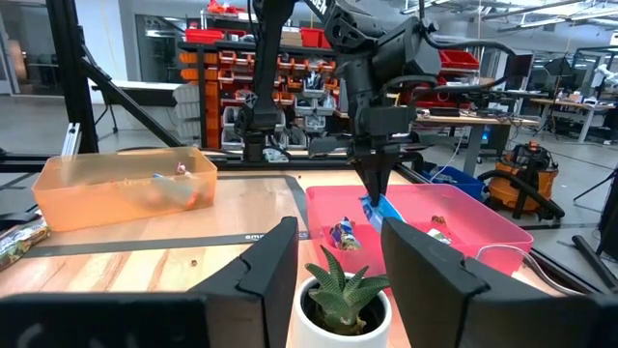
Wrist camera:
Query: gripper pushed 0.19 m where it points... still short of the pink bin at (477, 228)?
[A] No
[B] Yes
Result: B
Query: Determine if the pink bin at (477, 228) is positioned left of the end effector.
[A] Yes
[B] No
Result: B
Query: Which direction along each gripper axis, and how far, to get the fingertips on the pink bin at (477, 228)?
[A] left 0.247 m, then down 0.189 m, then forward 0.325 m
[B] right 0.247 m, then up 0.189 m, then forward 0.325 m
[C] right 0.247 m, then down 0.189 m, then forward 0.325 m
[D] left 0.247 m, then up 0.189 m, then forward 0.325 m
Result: C
